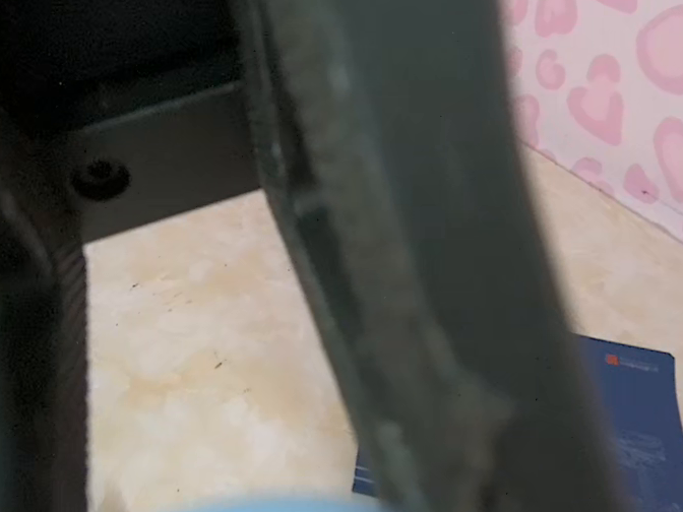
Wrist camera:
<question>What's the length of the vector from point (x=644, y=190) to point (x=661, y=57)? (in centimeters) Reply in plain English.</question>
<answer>The straight-line distance between point (x=644, y=190) and point (x=661, y=57) is 11.7 cm.</answer>
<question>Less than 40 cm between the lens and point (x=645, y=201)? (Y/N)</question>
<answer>N</answer>
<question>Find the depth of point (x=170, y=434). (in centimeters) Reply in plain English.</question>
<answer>The distance between the lens and point (x=170, y=434) is 39.1 cm.</answer>
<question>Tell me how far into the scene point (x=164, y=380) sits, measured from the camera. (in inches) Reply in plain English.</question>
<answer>The estimated depth of point (x=164, y=380) from the camera is 16.6 in.</answer>
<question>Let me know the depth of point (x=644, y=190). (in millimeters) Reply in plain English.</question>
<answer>Looking through the camera, point (x=644, y=190) is about 684 mm away.</answer>
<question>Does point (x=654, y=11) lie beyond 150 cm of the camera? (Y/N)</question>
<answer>N</answer>
